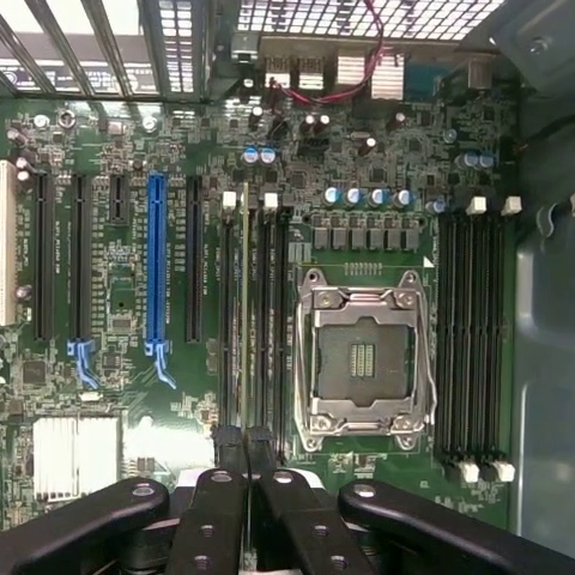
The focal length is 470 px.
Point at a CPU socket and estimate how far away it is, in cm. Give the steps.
Pixel: (363, 382)
Endpoints: (362, 286), (365, 434)
Size in the image = sqrt((365 - 362)^2 + (434 - 286)^2) = 148 px
True size: about 8.3 cm
Depth = focal length * true size / size in the image = 470 * 8.3 / 148 = 26.4 cm
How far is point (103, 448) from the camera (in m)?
0.255
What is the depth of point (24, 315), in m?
0.257
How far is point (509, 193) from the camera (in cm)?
27.2
